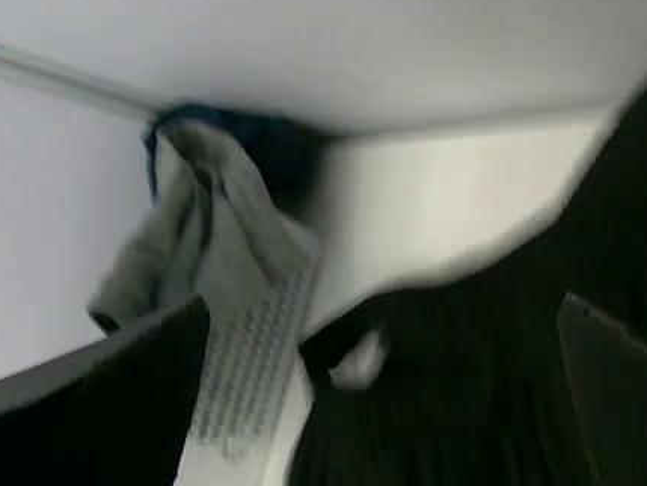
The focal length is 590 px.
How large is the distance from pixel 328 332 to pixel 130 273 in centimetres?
15.7

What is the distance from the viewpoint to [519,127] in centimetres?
30.8

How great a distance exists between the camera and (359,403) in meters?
0.38

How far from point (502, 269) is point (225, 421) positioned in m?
0.32

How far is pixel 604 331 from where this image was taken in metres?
0.11

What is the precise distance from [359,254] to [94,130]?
0.40 m

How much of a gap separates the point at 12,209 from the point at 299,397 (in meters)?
0.40

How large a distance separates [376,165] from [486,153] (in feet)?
0.43

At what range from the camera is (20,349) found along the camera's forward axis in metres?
0.69

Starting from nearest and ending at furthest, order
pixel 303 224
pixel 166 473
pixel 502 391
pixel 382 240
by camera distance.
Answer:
pixel 166 473 < pixel 502 391 < pixel 382 240 < pixel 303 224

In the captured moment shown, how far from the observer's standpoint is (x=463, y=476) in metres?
0.29

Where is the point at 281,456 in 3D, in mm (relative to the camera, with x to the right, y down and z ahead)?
(-35, 182, 509)

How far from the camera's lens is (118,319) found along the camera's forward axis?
0.45m

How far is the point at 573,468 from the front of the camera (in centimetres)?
23.4

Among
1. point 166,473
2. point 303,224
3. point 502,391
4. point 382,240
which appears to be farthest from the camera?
point 303,224

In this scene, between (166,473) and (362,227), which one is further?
(362,227)

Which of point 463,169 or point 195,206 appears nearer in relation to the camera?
point 463,169

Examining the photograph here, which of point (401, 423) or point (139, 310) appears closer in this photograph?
point (401, 423)

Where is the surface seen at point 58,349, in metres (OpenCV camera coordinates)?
(-0.303, 0.122, 0.709)

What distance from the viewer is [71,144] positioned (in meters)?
0.69

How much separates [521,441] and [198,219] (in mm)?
312

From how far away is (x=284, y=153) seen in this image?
555 mm

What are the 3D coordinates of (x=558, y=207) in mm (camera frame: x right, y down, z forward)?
(111, -17, 268)
